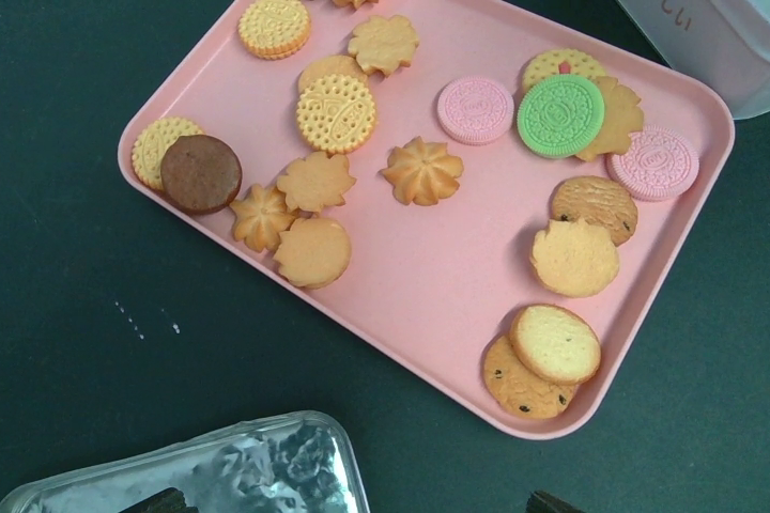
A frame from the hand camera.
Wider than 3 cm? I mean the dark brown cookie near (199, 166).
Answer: Yes
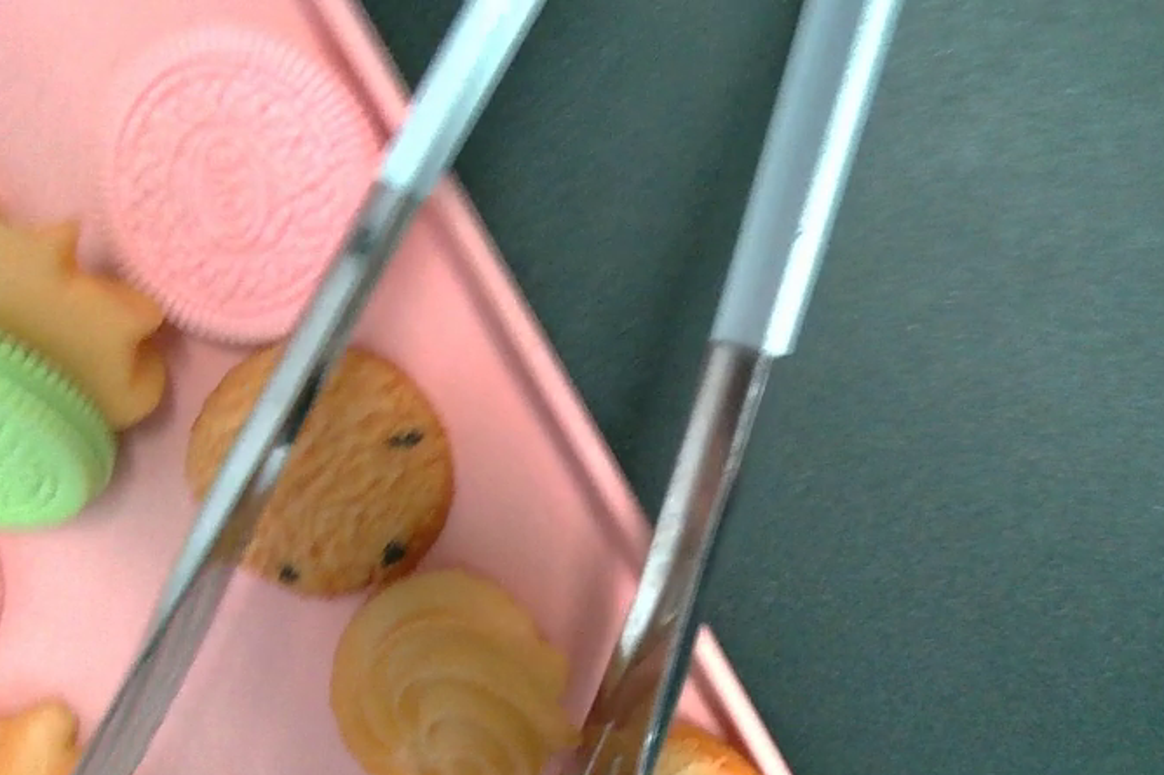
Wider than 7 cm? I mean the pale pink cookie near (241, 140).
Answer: No
